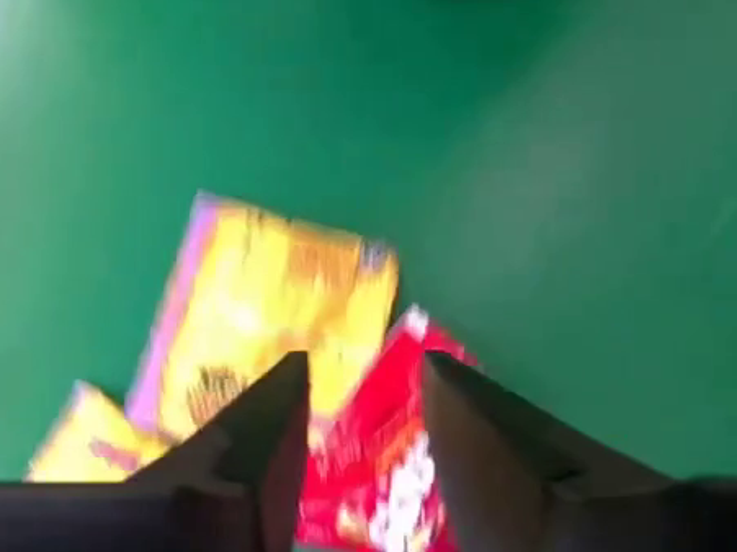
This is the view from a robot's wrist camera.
From where the picture was taken, point <419, 213> is about 19.7 centimetres away.
From where the picture was taken, point <259, 448> is about 6.4 centimetres away.
In terms of distance to the camera, between point <131, 177> and point <541, 516> the larger belongs to point <131, 177>.
